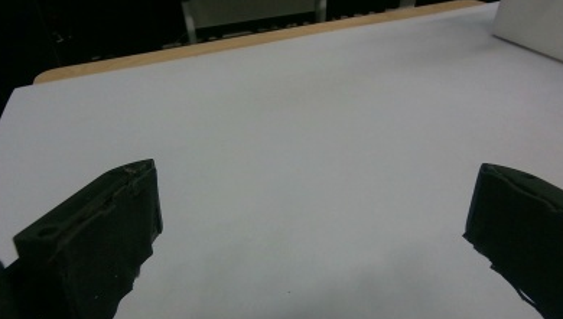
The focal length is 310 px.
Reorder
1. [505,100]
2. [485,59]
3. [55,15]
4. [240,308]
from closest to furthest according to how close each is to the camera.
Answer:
[240,308], [505,100], [485,59], [55,15]

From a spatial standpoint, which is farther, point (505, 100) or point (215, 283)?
point (505, 100)

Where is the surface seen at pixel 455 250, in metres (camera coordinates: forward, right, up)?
(0.177, 0.100, -0.052)

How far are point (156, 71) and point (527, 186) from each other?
376 millimetres

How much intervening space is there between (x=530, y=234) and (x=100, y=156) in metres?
0.27

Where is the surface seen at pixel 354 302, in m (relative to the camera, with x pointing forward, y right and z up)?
(0.156, 0.037, -0.072)

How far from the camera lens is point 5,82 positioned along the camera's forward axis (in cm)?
111.3

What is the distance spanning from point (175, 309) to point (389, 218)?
133 millimetres

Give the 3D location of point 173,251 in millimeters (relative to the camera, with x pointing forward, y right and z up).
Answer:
(182, -62, -54)

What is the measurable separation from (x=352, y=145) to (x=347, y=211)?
7.1 centimetres

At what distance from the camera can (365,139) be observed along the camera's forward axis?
0.849 ft

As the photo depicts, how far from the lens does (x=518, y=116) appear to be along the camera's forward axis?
0.28 m

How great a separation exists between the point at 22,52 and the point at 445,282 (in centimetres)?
145.4

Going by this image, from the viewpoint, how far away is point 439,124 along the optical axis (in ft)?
0.90

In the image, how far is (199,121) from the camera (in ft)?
0.93

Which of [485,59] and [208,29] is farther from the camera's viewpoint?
[208,29]

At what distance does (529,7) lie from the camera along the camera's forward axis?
374 mm

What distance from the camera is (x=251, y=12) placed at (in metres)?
1.69

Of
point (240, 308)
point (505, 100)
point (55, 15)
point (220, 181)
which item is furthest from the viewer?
point (55, 15)

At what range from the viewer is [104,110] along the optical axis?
0.997 feet

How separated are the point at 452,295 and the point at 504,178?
0.11 meters

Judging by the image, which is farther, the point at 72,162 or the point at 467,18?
the point at 467,18

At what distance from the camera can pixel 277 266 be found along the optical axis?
17.3 cm
